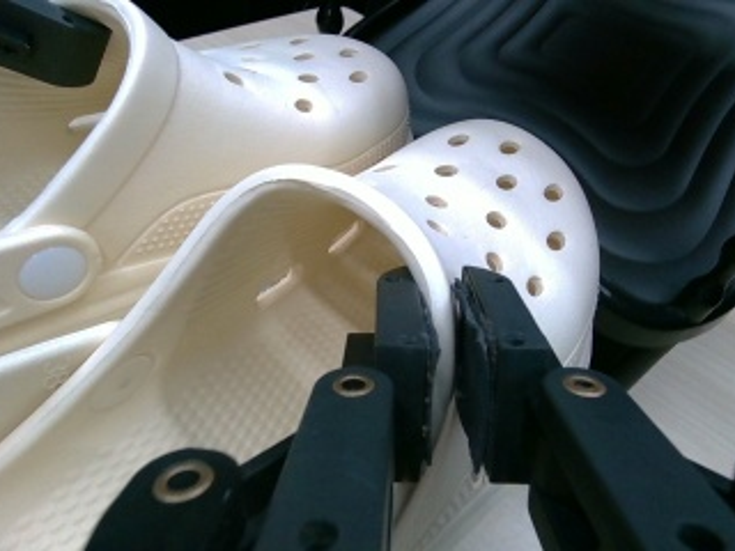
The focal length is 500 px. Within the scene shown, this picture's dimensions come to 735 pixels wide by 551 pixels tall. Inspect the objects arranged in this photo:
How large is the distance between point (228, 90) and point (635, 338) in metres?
0.209

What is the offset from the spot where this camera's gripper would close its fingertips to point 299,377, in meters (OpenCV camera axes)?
(-0.038, 0.026, 0.058)

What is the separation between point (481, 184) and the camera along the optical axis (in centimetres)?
16.0

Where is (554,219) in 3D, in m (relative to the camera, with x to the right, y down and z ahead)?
(0.063, -0.019, 0.164)

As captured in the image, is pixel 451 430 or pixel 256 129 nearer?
pixel 451 430

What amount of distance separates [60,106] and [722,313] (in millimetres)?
287

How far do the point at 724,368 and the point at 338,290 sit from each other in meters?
0.329

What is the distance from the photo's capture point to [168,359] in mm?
140

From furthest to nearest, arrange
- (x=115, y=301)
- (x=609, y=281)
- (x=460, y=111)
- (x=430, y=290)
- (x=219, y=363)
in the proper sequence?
(x=460, y=111) → (x=609, y=281) → (x=219, y=363) → (x=115, y=301) → (x=430, y=290)

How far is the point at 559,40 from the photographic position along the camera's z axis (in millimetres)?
316

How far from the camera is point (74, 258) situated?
0.109 metres

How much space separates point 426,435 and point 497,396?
0.044 ft

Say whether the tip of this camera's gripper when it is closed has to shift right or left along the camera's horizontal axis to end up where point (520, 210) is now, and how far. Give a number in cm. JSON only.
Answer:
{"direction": "right", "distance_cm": 3.4}

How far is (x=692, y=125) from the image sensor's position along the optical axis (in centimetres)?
27.5

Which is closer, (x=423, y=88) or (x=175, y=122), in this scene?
(x=175, y=122)

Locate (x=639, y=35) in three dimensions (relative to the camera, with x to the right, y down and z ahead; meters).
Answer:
(0.173, -0.153, 0.306)

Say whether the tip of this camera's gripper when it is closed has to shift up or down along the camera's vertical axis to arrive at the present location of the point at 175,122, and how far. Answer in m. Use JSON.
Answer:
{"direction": "up", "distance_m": 0.050}

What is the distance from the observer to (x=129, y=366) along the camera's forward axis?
123 millimetres

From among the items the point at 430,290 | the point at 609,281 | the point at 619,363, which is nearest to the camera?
the point at 430,290

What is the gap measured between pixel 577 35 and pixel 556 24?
17mm

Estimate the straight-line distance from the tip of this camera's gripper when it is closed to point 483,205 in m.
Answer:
0.056

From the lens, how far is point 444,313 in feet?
0.312

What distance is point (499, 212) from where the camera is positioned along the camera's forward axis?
0.511ft

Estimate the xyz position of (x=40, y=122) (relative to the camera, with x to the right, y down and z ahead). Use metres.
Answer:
(-0.108, -0.051, 0.171)

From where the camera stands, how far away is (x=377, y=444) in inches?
2.40

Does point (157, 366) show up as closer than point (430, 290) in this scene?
No

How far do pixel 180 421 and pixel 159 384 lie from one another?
14 millimetres
